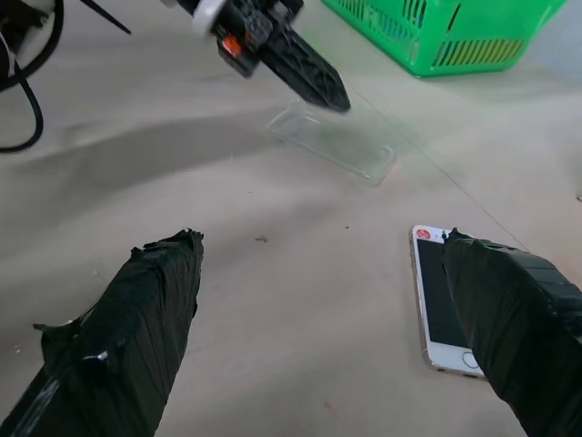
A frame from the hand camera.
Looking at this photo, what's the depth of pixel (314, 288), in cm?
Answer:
Roughly 23.3 centimetres.
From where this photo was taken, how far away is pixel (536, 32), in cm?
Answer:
Estimated at 50.6 centimetres.
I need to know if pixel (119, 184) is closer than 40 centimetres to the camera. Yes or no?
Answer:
Yes
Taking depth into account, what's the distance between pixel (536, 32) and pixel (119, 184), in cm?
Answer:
Roughly 58.9 centimetres in a straight line.
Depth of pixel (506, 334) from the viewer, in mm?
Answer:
Estimated at 71 millimetres.
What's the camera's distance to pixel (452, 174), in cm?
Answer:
33.4 centimetres from the camera.
